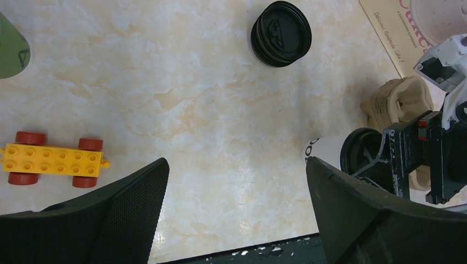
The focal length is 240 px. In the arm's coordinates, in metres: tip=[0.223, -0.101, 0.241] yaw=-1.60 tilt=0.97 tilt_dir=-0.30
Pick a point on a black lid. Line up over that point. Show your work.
Black lid: pixel (281, 31)
Spot straight below the gripper: (183, 151)
Gap right in the picture: about 0.140 m
Gap up in the picture: about 0.188 m
Picture right, in the arm's axes = (cos(yaw), sin(yaw)) = (cos(-1.60), sin(-1.60)) = (-0.029, -1.000)
Picture up, in the arm's axes = (-sin(yaw), cos(yaw)) = (1.000, -0.029)
Move = gap right * picture right + gap up * picture up = 0.140 * (-0.029, -1.000) + 0.188 * (1.000, -0.029) = (0.184, -0.145) m
Goal = tip + move = (0.223, -0.101) + (0.184, -0.145) = (0.407, -0.246) m
Length of the move = sqrt(0.184^2 + (-0.145)^2) = 0.234 m
Already lined up (within 0.02 m)? 0.234 >= 0.02, so no
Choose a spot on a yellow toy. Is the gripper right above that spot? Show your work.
Yellow toy: pixel (30, 159)
Spot straight below the gripper: (183, 151)
Gap right in the picture: about -0.180 m
Gap up in the picture: about -0.005 m
Picture right, in the arm's axes = (cos(yaw), sin(yaw)) = (cos(-1.60), sin(-1.60)) = (-0.029, -1.000)
Picture up, in the arm's axes = (-sin(yaw), cos(yaw)) = (1.000, -0.029)
Move = gap right * picture right + gap up * picture up = -0.180 * (-0.029, -1.000) + (-0.005) * (1.000, -0.029) = (0.000, 0.180) m
Goal = tip + move = (0.223, -0.101) + (0.000, 0.180) = (0.223, 0.079) m
Length of the move = sqrt(0.000^2 + 0.180^2) = 0.180 m
Lined up (within 0.02 m)? 0.180 >= 0.02, so no
